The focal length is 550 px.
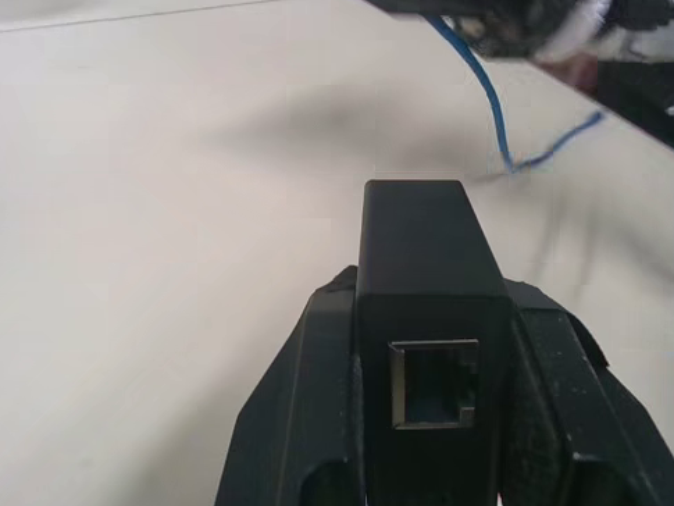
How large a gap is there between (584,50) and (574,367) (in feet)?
0.77

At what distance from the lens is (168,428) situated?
0.554ft

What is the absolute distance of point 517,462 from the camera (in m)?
0.07

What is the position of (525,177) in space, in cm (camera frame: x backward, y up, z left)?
(-36.8, 5.2, -13.0)

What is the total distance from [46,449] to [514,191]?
0.29 metres

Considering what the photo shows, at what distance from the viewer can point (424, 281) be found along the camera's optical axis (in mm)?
72

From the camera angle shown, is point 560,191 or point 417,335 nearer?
point 417,335

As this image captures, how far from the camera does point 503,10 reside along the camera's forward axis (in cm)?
23.0

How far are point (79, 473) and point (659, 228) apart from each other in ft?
1.30

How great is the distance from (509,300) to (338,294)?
0.03 m

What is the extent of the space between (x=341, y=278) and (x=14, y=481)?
0.12 meters

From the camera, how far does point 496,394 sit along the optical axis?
69 mm

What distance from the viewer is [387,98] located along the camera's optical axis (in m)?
0.38

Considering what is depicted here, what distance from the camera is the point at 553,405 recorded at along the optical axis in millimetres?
60

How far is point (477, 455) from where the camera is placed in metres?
0.07

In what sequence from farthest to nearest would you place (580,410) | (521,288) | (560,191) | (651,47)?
1. (560,191)
2. (651,47)
3. (521,288)
4. (580,410)

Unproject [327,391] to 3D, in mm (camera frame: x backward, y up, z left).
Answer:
(-63, -16, 1)

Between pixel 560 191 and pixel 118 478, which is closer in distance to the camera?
pixel 118 478

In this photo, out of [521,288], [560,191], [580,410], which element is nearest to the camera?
[580,410]

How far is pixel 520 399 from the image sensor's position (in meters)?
0.07

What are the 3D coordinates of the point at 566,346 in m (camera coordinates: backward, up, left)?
(-0.068, -0.012, -0.029)

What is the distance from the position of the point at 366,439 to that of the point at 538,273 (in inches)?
9.80
